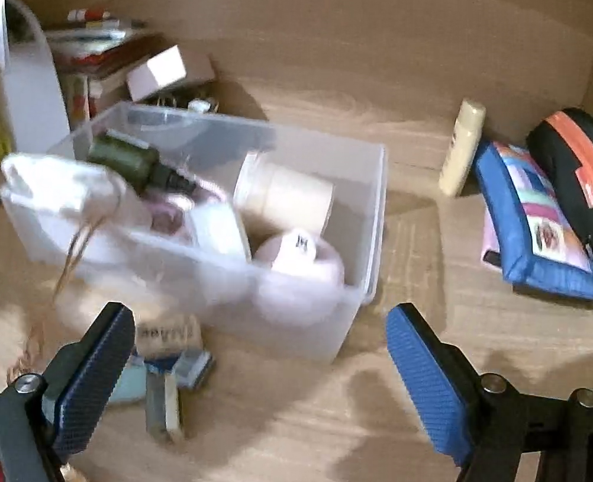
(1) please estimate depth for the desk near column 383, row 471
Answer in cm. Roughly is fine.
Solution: 17
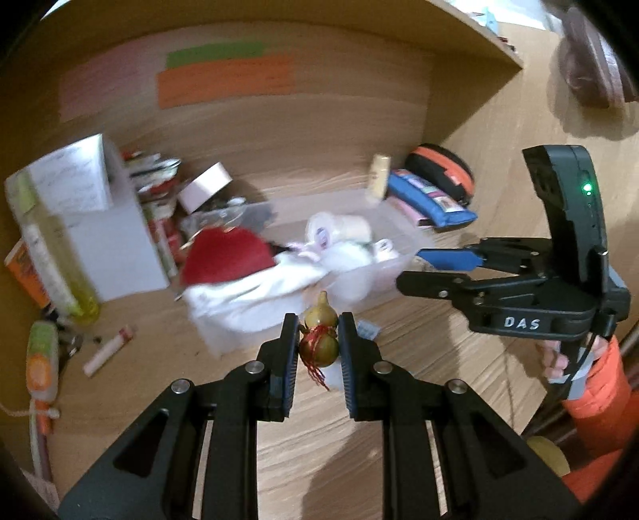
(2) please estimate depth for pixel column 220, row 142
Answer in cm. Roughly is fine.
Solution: 33
